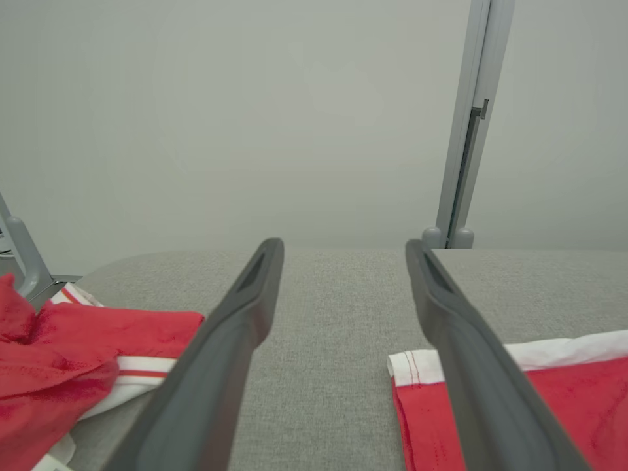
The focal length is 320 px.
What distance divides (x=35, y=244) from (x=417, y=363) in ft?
3.111

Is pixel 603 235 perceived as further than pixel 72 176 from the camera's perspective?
No

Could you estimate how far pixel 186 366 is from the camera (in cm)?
6.6

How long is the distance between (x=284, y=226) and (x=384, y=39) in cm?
40.5

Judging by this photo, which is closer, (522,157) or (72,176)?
(522,157)

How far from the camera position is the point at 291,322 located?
0.914 ft

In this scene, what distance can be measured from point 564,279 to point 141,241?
0.802m

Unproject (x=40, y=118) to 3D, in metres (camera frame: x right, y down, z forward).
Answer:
(-0.523, -0.224, 0.650)

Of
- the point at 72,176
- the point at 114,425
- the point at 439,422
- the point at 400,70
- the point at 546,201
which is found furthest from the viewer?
the point at 72,176

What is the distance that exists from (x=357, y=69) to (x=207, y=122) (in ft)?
0.957

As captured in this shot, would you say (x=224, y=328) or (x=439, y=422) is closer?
(x=224, y=328)

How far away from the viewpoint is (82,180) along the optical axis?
710mm

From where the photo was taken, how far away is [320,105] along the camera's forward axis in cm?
56.7

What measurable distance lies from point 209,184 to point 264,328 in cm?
63.6

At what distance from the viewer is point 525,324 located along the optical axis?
250 mm

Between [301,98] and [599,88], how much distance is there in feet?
1.713

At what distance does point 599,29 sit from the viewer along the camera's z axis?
1.436 ft

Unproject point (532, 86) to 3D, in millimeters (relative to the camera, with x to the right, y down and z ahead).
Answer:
(377, -259, 497)

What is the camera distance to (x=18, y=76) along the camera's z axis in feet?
2.012

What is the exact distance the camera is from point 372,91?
1.782 feet

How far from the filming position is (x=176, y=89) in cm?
58.9

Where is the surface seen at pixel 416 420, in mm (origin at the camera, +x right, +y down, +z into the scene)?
(61, 111, 185)

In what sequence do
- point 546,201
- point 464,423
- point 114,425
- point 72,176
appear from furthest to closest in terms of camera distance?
point 72,176 > point 546,201 > point 114,425 > point 464,423
